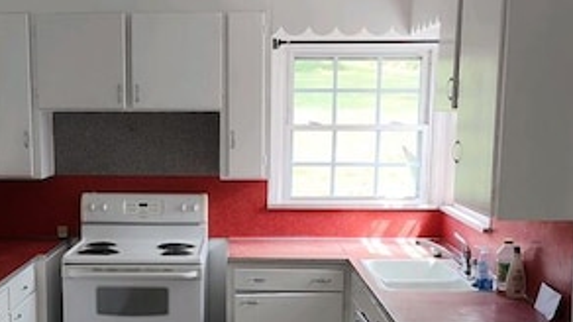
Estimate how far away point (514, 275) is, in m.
3.404
